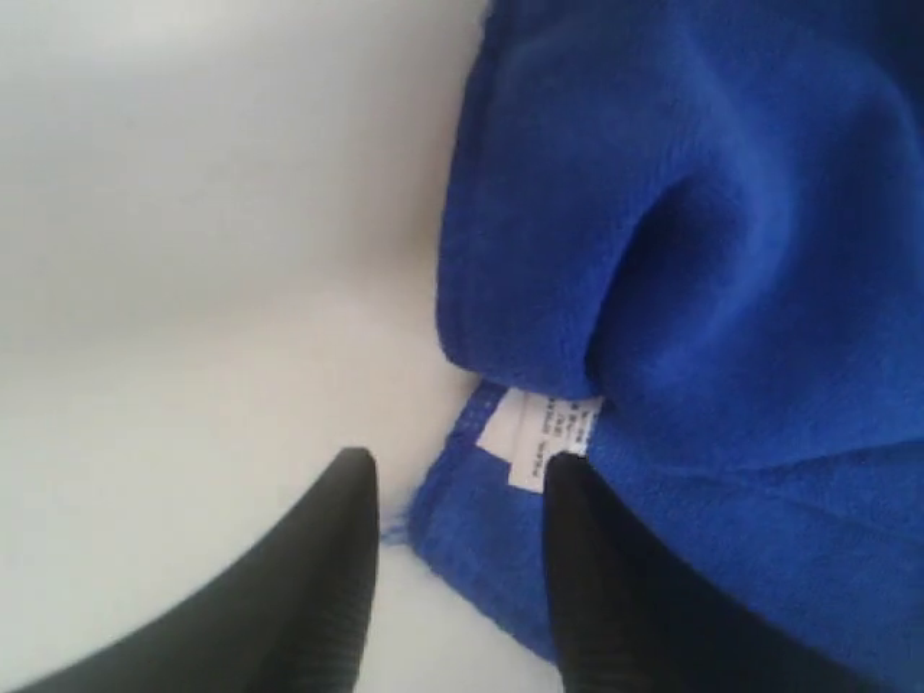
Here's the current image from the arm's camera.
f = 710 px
<question>If I poke the cloth at pixel <685, 217> on its left side, will it slide toward the centre of the photo?</question>
<answer>No</answer>
<question>Does a leftward nudge carry the cloth at pixel <685, 217> away from the centre or toward the centre of the image?</question>
<answer>Toward the centre</answer>
